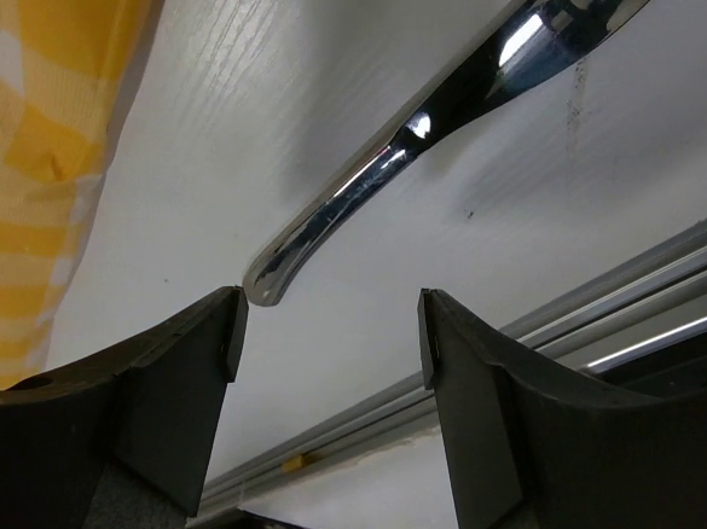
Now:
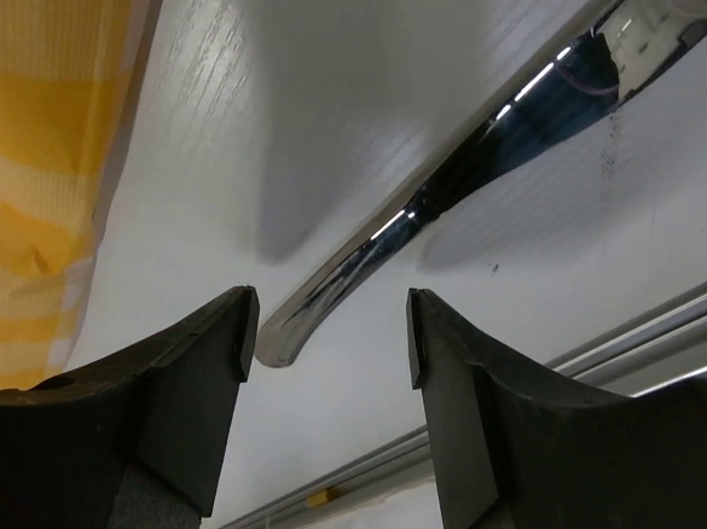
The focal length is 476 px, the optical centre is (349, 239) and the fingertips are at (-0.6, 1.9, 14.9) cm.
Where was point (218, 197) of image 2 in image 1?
[221, 124]
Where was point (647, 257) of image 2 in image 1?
[610, 215]
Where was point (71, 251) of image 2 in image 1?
[85, 159]
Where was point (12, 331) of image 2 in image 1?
[21, 238]
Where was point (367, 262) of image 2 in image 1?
[354, 198]
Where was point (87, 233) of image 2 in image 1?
[101, 144]
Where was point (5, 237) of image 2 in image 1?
[26, 140]
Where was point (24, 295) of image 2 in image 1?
[37, 200]
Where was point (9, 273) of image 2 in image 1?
[25, 177]
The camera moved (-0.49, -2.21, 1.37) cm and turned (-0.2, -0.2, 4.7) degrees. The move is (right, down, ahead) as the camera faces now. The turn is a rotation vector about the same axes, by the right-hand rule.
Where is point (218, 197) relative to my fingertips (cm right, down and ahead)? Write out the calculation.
Same point in image 1: (221, 124)
Lens distortion: small
Without the rotation = (221, 124) rotated by (0.2, 0.2, -4.7) degrees = (214, 133)
Disparity in y = 133 − 197 = -64 px
Pixels from centre = 133 − 239 = -106 px
Depth = (focal length × move down − pixels from centre × move ahead) ÷ disparity = (476 × (-2.21) − (-106) × 1.37) ÷ (-64) = (-1051.96 − (-145.22)) ÷ (-64) = -906.74 ÷ (-64) = 14.2 cm
Right of the camera = (x − centre x) × depth ÷ focal length = (218 − 349) × 14.2 ÷ 476 = -3.9 cm
Down from the camera = (y − centre y) × depth ÷ focal length = (197 − 239) × 14.2 ÷ 476 = -1.3 cm
From the fingertips = (right, down, depth) − fingertips = (-3.9, -1.3, 14.2) − (-0.6, 1.9, 14.9) = (-3.3, -3.2, -0.7) cm
Between the fingers? no
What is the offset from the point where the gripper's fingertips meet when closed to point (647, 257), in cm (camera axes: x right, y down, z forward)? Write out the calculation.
Same point in image 1: (610, 215)
Lens distortion: small
Without the rotation = (610, 215) rotated by (0.2, 0.2, -4.7) degrees = (609, 192)
Disparity in y = 192 − 257 = -65 px
Pixels from centre = 192 − 239 = -47 px
Depth = (focal length × move down − pixels from centre × move ahead) ÷ disparity = (476 × (-2.21) − (-47) × 1.37) ÷ (-65) = (-1051.96 − (-64.39)) ÷ (-65) = -987.57 ÷ (-65) = 15.2 cm
Right of the camera = (x − centre x) × depth ÷ focal length = (647 − 349) × 15.2 ÷ 476 = 9.5 cm
Down from the camera = (y − centre y) × depth ÷ focal length = (257 − 239) × 15.2 ÷ 476 = 0.6 cm
From the fingertips = (right, down, depth) − fingertips = (9.5, 0.6, 15.2) − (-0.6, 1.9, 14.9) = (10.1, -1.3, 0.3) cm
Between the fingers? no
